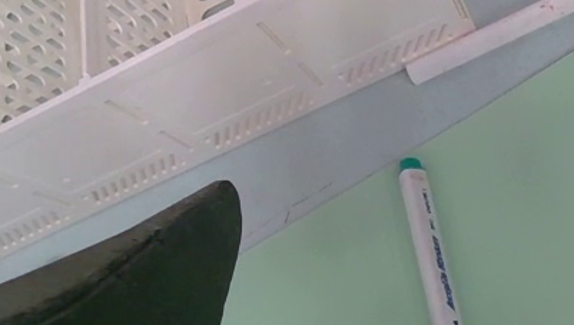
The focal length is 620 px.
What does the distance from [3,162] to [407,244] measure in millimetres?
197

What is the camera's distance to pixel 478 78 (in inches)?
11.43

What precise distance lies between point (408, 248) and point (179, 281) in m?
0.174

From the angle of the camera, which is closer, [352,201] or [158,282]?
[158,282]

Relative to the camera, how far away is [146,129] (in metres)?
0.324

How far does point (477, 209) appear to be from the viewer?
0.268 m

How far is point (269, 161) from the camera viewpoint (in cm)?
33.7

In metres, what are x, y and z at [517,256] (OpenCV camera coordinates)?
(0.098, 0.041, 0.252)

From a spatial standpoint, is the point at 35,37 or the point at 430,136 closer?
the point at 430,136

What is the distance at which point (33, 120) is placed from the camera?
0.992 feet

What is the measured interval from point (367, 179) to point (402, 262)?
4.6 centimetres

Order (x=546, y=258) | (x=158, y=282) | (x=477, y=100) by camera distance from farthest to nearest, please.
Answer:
(x=477, y=100) → (x=546, y=258) → (x=158, y=282)

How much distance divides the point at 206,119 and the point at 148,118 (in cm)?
2.8

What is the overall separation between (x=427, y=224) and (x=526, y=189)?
0.153 ft

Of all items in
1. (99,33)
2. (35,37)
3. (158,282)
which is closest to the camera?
(158,282)

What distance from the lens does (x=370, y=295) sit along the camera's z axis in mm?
280

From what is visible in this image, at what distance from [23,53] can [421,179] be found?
24.9 centimetres

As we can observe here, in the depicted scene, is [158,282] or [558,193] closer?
[158,282]

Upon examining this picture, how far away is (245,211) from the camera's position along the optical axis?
1.094 feet

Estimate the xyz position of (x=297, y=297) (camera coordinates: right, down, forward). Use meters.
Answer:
(0.006, 0.063, 0.299)

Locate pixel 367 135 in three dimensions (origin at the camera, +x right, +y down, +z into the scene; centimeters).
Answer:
(4.1, -1.4, 31.2)

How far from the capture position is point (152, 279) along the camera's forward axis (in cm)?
11.1

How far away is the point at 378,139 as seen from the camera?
308 millimetres
